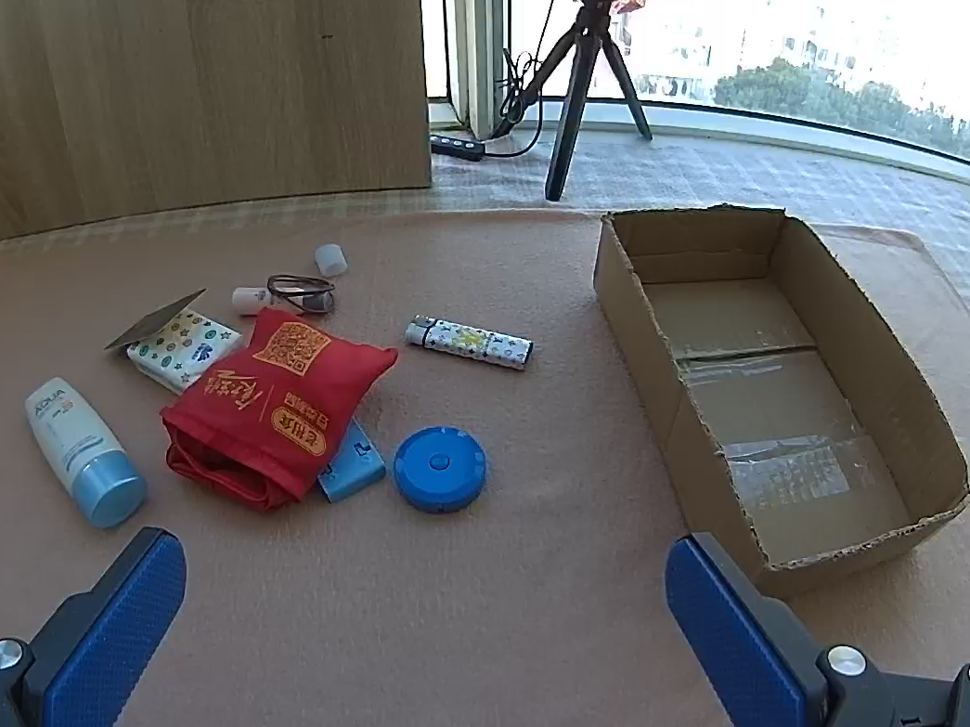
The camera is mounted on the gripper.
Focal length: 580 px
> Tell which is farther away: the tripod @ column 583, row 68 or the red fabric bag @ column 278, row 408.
the tripod
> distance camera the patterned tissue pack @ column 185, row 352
approx. 35.8 centimetres
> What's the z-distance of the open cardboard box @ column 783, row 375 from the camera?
approx. 34.1 centimetres
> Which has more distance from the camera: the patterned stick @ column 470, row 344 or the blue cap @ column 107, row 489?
the patterned stick
